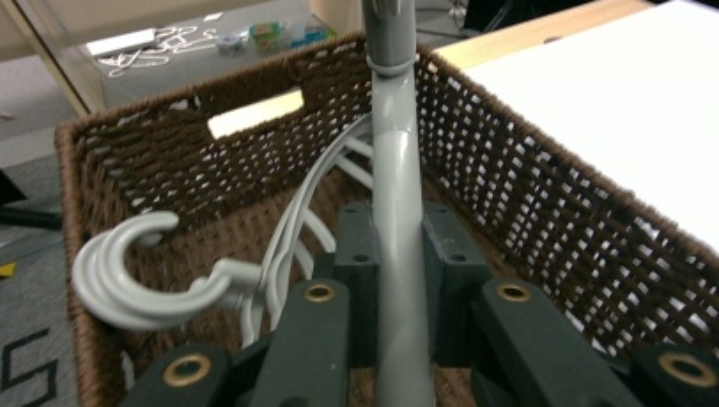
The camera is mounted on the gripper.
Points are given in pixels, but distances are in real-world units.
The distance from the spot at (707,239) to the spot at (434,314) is 14.3 inches.
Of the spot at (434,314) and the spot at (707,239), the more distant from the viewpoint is the spot at (707,239).
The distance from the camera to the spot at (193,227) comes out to 13.1 inches.
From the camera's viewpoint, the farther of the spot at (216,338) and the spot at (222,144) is the spot at (222,144).
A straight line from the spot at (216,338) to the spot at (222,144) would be 5.9 inches long.
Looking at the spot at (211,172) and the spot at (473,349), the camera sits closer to the spot at (473,349).
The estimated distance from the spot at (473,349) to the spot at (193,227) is 12.0 inches.
